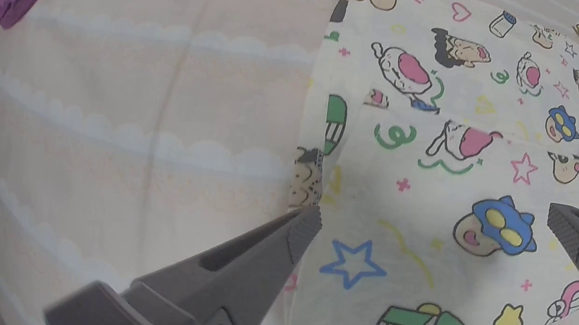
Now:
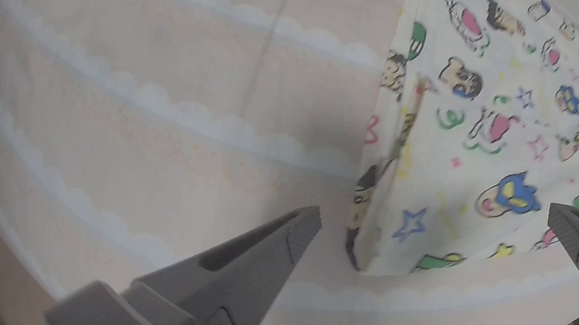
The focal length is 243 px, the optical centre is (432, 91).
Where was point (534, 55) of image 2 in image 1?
[508, 84]
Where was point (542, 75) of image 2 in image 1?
[523, 106]
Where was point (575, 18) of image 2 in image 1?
[548, 18]
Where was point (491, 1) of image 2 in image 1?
[437, 31]
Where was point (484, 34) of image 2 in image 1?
[433, 79]
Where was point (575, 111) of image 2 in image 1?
[573, 135]
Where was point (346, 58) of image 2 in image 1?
[241, 174]
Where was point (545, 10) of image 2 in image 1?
[511, 21]
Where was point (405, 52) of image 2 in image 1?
[319, 143]
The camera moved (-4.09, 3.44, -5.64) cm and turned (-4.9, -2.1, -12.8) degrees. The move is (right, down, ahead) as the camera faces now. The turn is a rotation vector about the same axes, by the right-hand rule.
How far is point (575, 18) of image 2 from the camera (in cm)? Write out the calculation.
Same point in image 1: (548, 18)
Lens distortion: too large to triangulate
Estimated depth: about 40.3 cm
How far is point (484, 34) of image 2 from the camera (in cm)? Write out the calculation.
Same point in image 1: (433, 79)
Lens distortion: small
Without the rotation = (433, 79) rotated by (4.9, 2.1, 12.8) degrees = (447, 60)
Parallax in x = 447 - 484 = -37 px
Pixels from centre = 447 - 432 = 15 px
Depth = (focal length * move right - pixels from centre * move ahead) / parallax = (243 * (-4.09) - 15 * (-5.64)) / (-37) = (-993.87 - (-84.6)) / (-37) = -909.27 / (-37) = 24.6 cm
